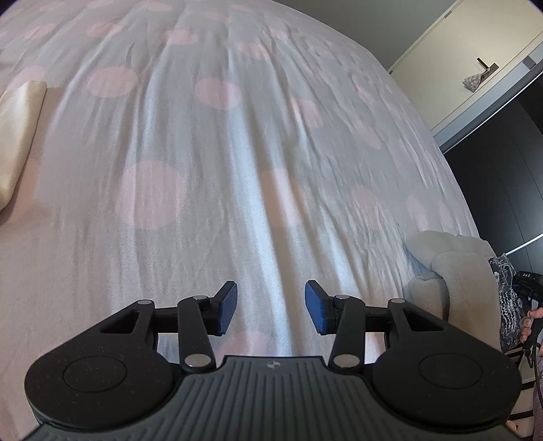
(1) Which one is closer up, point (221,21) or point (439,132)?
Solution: point (221,21)
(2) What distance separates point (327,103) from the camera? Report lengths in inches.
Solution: 16.2
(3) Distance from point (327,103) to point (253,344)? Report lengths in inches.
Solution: 15.9
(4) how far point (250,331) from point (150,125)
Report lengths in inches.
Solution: 8.6
